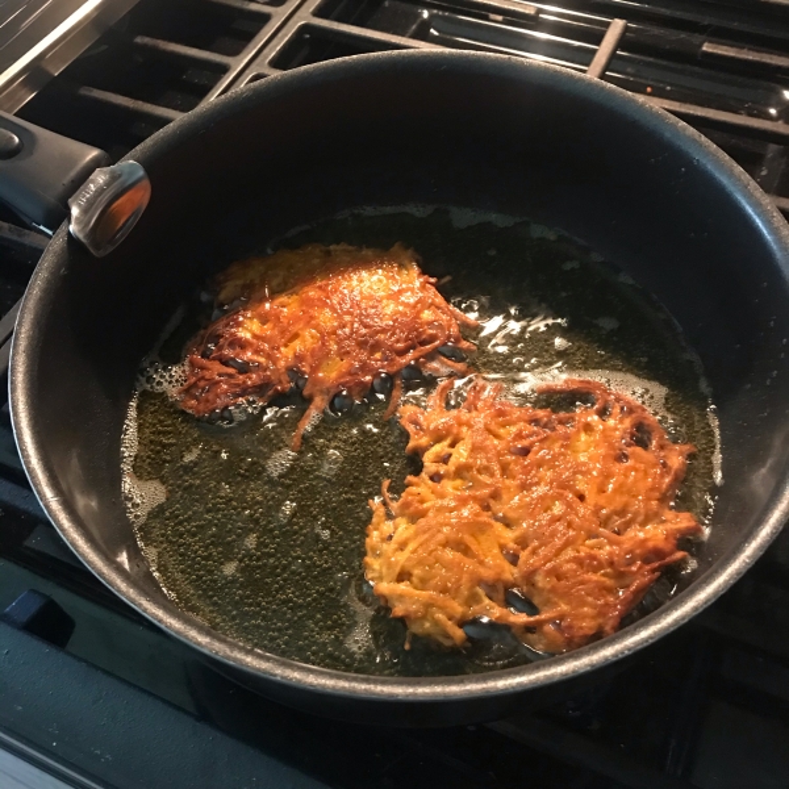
Looking at the pan interior, how wide is it? Round it.
Answer: 20 cm
Looking at the shredded sweet potato located at (530, 514), how wide is it? Round it.
Answer: 11 cm
Estimate the distance between the camera and the pan interior. Round it.
Answer: 40 cm
